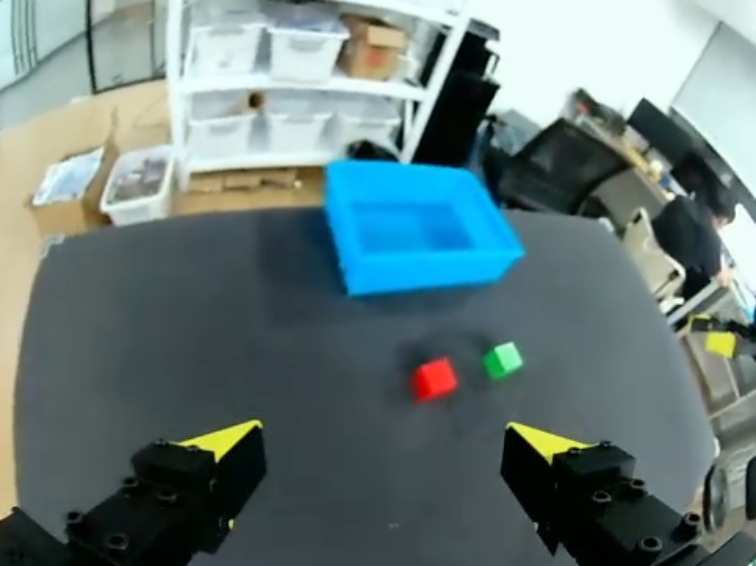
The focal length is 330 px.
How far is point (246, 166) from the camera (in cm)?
132.9
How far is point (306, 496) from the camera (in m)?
0.248
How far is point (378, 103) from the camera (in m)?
1.440
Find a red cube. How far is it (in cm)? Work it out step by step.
Pixel: (432, 377)
Endpoints: (411, 387), (454, 373)
Size in pixels = √((454 − 411)² + (387 − 373)²) = 45 px
Physical size ≈ 4.7 cm
Depth = focal length × physical size / size in pixels = 330 × 4.7 / 45 = 34.5 cm
